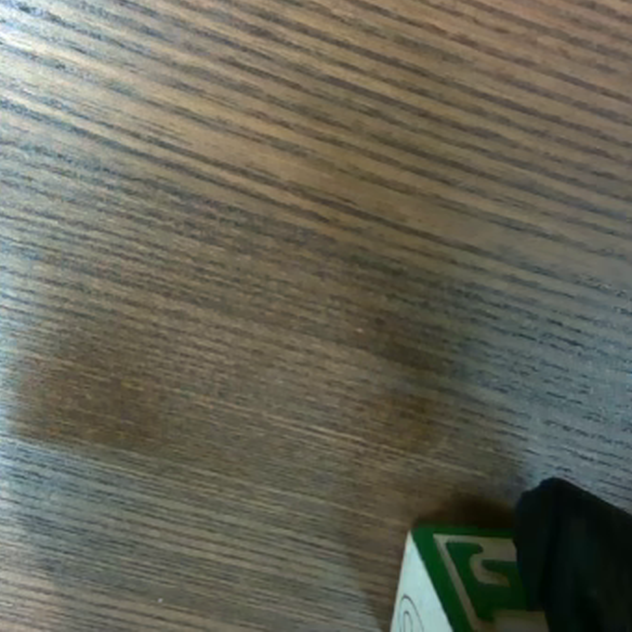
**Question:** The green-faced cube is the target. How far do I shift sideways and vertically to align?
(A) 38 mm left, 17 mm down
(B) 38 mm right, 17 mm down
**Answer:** (B) 38 mm right, 17 mm down

